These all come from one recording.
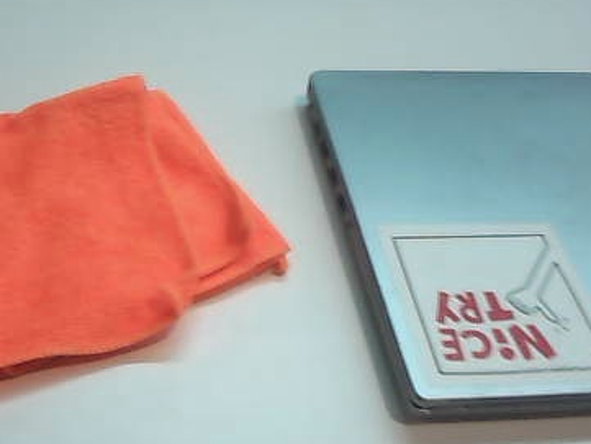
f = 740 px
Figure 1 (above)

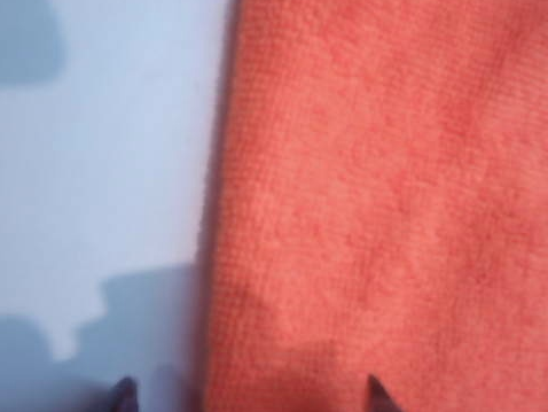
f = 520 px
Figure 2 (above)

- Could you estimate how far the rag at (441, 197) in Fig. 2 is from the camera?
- 125 mm
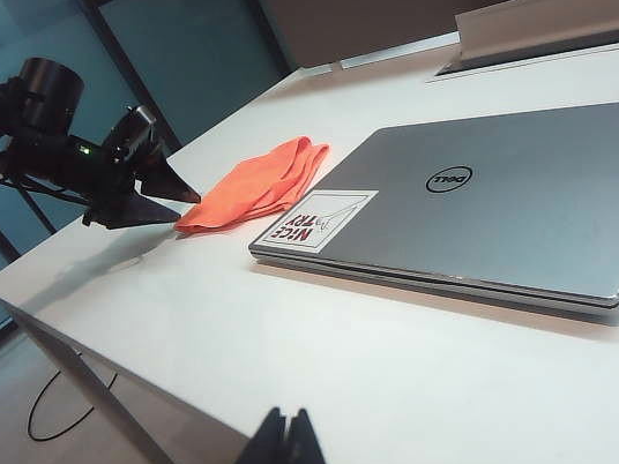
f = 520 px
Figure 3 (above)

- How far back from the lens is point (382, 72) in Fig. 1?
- 463 mm
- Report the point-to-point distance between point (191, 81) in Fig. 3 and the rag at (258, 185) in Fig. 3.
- 3084 mm
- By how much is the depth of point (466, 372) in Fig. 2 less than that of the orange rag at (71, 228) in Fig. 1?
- 217 mm
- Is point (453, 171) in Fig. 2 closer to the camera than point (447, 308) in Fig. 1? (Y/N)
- Y
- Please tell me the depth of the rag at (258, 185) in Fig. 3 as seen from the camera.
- 649 mm
